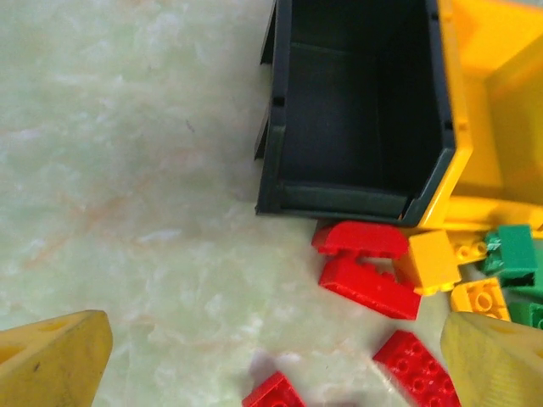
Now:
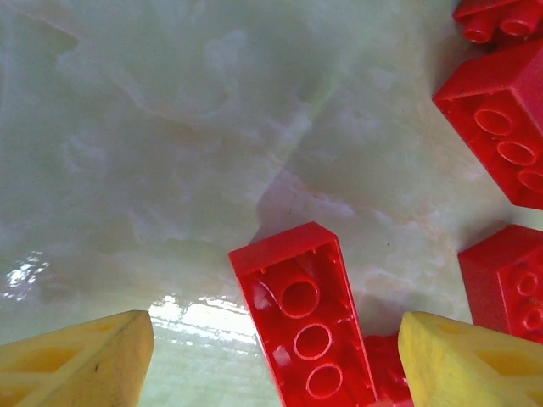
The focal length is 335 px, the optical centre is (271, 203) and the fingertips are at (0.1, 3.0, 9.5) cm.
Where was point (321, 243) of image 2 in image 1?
[279, 381]
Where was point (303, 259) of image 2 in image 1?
[275, 392]
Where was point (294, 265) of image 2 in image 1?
[272, 396]
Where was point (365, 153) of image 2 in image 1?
[294, 324]
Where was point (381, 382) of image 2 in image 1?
out of view
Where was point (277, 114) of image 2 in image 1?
[245, 323]
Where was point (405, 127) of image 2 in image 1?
[309, 303]
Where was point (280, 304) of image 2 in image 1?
out of view
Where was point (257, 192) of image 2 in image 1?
[247, 365]
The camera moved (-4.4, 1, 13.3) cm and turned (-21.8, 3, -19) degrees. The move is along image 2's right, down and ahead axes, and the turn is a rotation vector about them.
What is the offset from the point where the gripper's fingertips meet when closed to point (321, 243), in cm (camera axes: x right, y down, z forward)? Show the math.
Same point in image 1: (279, 381)
Lens distortion: small
Without the rotation = (279, 381) rotated by (21.8, -3, 19) degrees = (229, 233)
Parallax in x = 229 − 321 = -92 px
Pixels from centre = 229 − 271 = -42 px
Depth = (focal length × move right − pixels from centre × move ahead) / parallax = (335 × (-4.4) − (-42) × 13.3) / (-92) = (-1474 − (-558.6)) / (-92) = -915.4 / (-92) = 9.9 cm
Right of the camera = (x − centre x) × depth / focal length = (321 − 271) × 9.9 / 335 = 1.5 cm
Down from the camera = (y − centre y) × depth / focal length = (243 − 203) × 9.9 / 335 = 1.2 cm
From the fingertips = (right, down, depth) − fingertips = (1.5, 1.2, 9.9) − (0.1, 3.0, 9.5) = (1.4, -1.8, 0.4) cm
Is that point where the fingertips would close? maybe
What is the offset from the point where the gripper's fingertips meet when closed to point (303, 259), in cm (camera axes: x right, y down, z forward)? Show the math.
Same point in image 1: (275, 392)
Lens distortion: small
Without the rotation = (275, 392) rotated by (21.8, -3, 19) degrees = (223, 240)
Parallax in x = 223 − 303 = -80 px
Pixels from centre = 223 − 271 = -48 px
Depth = (focal length × move right − pixels from centre × move ahead) / parallax = (335 × (-4.4) − (-48) × 13.3) / (-80) = (-1474 − (-638.4)) / (-80) = -835.6 / (-80) = 10.4 cm
Right of the camera = (x − centre x) × depth / focal length = (303 − 271) × 10.4 / 335 = 1.0 cm
Down from the camera = (y − centre y) × depth / focal length = (259 − 203) × 10.4 / 335 = 1.7 cm
From the fingertips = (right, down, depth) − fingertips = (1.0, 1.7, 10.4) − (0.1, 3.0, 9.5) = (0.9, -1.3, 0.9) cm
Is that point where the fingertips would close? maybe
